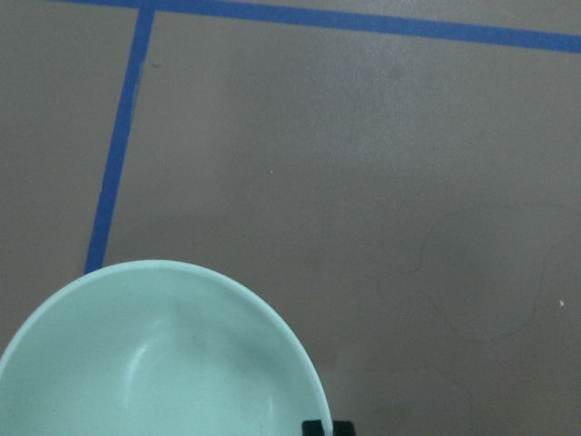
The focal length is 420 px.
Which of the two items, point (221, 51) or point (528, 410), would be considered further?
point (221, 51)

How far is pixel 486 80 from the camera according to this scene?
0.789 ft

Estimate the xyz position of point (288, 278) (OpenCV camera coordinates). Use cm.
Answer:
(-0.1, 3.6, 24.1)

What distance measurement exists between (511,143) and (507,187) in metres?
0.025

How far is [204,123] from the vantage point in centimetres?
25.6

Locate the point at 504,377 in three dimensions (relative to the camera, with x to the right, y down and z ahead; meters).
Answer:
(0.115, 0.086, 0.224)

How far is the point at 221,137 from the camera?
0.833 feet

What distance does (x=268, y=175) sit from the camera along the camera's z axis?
0.816 feet

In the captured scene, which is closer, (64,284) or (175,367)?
(175,367)

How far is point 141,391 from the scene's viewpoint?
202 mm

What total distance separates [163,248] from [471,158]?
186mm

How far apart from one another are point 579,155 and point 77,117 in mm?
298

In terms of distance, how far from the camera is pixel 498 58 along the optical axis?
0.241 metres

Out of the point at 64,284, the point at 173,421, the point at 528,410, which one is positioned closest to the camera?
the point at 173,421

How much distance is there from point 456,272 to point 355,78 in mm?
126

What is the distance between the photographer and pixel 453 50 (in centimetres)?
24.4

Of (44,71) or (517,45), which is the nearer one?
(517,45)

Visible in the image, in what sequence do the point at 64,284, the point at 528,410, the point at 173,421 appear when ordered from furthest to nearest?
the point at 64,284, the point at 528,410, the point at 173,421

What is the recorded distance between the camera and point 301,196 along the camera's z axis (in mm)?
245

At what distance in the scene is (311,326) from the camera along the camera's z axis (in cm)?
23.7

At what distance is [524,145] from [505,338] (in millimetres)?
107

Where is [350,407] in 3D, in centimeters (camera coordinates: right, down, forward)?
(3.3, 10.5, 23.0)

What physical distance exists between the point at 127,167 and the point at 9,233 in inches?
3.42
